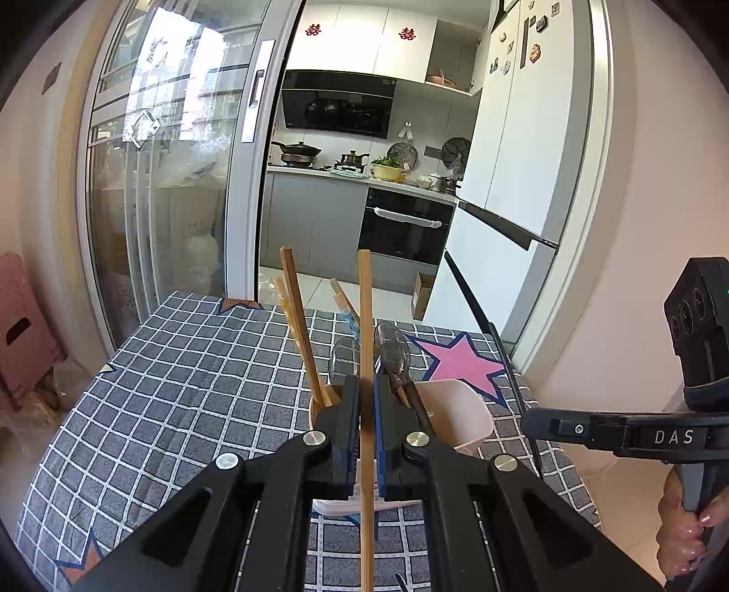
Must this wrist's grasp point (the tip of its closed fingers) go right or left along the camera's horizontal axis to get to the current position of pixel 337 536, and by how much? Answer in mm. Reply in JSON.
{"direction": "left", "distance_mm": 30}

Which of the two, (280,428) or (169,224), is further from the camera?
(169,224)

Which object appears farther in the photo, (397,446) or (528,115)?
(528,115)

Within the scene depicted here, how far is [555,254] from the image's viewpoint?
0.55m

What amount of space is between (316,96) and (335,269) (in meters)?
1.45

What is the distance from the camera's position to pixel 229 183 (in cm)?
46.0

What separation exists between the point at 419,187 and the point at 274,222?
1.11 meters

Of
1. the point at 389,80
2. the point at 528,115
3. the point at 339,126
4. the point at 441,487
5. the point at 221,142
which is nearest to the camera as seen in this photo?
the point at 441,487

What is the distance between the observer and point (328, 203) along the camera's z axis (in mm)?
1821

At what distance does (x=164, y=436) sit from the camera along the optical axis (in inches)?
10.15

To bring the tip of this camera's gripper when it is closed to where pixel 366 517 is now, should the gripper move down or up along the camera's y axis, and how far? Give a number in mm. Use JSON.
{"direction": "down", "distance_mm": 58}

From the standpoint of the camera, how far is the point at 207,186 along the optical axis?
1.588ft

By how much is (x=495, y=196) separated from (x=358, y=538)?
0.98m

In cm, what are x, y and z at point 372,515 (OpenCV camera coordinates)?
(0.2, 9.3, 10.4)

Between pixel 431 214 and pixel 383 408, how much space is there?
6.278 ft

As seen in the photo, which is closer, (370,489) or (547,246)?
(370,489)

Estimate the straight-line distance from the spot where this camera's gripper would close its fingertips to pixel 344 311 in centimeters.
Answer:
11.4

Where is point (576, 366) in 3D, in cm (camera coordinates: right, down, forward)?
(44.4, 11.7, 47.1)

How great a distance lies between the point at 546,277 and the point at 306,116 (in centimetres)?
221.1

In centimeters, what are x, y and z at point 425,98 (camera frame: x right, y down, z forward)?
(47.3, -174.9, 178.5)

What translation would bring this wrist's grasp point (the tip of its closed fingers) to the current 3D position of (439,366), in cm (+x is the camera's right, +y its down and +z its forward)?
(13.2, 6.5, 36.7)

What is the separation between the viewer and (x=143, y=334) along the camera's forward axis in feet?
1.32

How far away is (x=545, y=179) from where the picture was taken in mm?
515

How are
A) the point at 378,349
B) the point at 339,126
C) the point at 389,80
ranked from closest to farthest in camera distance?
1. the point at 378,349
2. the point at 389,80
3. the point at 339,126

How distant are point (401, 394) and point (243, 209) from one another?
17.67 inches

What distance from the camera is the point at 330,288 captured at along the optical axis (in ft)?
6.44

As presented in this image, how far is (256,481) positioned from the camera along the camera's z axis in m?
0.06
